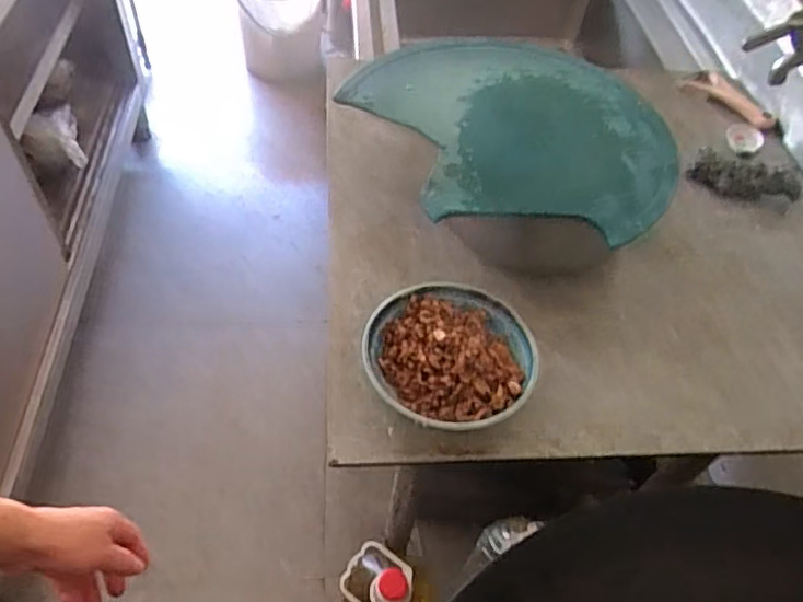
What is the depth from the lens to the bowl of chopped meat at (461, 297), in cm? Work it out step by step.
Edges: (361, 356), (540, 357)
True span across the view ≈ 15.7 cm
Span in the image = √((540 − 361)² + (357 − 356)²) = 179 px
Focal length ≈ 650 px
Distance = focal length × true span ÷ span in the image = 650 × 15.7 ÷ 179 = 57.0 cm
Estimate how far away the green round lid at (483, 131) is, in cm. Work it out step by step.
Edges: (332, 96), (678, 149)
True span across the view ≈ 34.3 cm
Span in the image = √((678 − 332)² + (149 − 96)²) = 350 px
Distance = focal length × true span ÷ span in the image = 650 × 34.3 ÷ 350 = 63.7 cm
